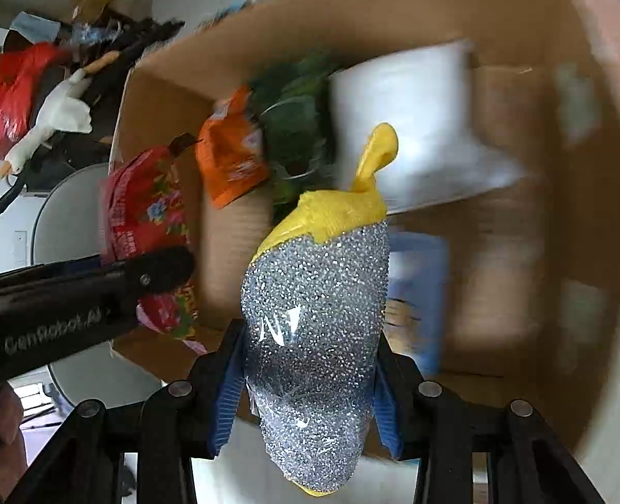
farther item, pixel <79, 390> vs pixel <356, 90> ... pixel <79, 390>
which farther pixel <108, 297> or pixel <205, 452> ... pixel <108, 297>
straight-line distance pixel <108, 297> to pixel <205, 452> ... 2.5 inches
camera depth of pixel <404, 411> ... 2.8 inches
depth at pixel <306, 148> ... 8.3 inches
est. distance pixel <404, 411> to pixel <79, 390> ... 16.3 inches
